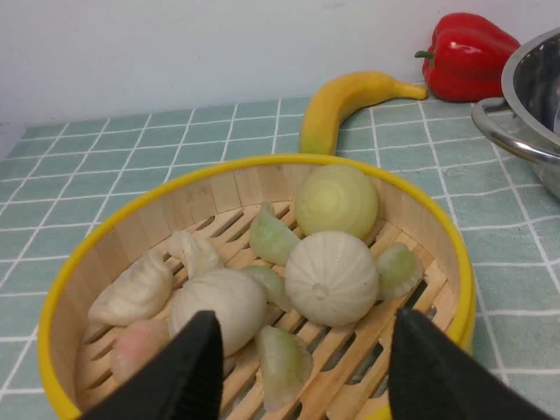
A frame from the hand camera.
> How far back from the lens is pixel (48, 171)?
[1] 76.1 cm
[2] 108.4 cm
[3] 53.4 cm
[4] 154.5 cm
[3] 53.4 cm
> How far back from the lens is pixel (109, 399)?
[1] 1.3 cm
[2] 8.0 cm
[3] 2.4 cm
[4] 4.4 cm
[2] 8.0 cm
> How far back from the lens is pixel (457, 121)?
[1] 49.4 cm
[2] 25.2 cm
[1] 49.4 cm
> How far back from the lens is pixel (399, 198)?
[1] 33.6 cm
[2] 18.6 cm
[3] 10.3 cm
[1] 33.6 cm
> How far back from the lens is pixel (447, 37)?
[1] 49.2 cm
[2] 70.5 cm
[1] 49.2 cm
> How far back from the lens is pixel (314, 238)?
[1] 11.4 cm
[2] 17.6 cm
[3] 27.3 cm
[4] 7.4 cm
[3] 27.3 cm
